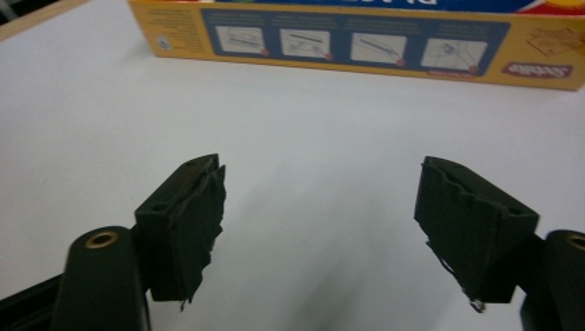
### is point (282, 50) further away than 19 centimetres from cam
yes

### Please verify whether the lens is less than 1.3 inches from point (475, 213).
no

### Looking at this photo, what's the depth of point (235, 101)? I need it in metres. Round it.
0.24 metres

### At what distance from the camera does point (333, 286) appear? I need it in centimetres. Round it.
15 centimetres

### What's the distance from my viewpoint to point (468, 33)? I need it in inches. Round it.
8 inches

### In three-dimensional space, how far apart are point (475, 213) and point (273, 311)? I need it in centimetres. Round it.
11 centimetres

